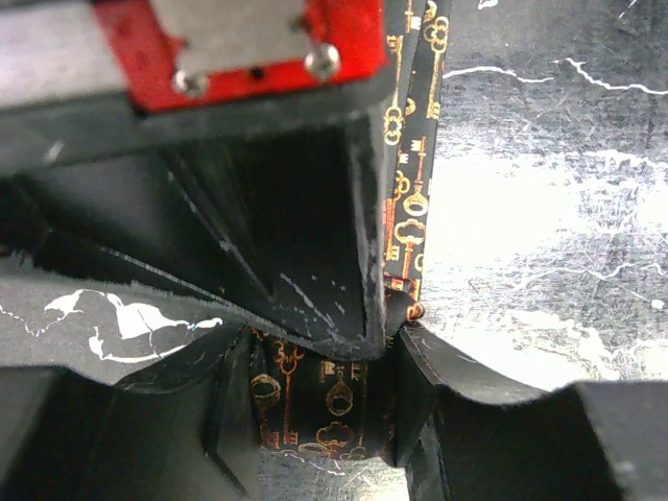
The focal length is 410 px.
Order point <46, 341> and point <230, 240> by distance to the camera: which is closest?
point <230, 240>
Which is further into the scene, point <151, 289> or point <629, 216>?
point <629, 216>
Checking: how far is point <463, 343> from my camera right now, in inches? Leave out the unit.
6.1
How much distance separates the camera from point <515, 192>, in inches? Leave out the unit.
6.0
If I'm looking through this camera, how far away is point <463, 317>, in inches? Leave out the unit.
6.1
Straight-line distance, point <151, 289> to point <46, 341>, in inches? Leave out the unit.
4.6
